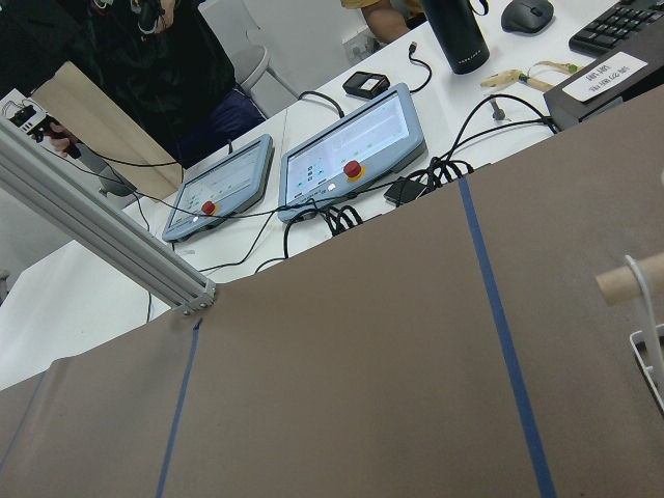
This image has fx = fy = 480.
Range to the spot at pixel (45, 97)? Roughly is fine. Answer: approx. 45 inches
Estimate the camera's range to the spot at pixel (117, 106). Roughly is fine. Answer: approx. 49 inches
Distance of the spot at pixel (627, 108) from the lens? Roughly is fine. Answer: approx. 19 inches
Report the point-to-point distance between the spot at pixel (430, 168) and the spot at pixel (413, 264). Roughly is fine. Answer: approx. 6 inches
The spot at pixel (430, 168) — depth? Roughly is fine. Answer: approx. 24 inches
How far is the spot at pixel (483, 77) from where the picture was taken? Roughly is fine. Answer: approx. 33 inches
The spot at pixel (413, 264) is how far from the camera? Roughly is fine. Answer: approx. 20 inches
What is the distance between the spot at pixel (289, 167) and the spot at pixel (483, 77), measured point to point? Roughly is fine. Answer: approx. 16 inches
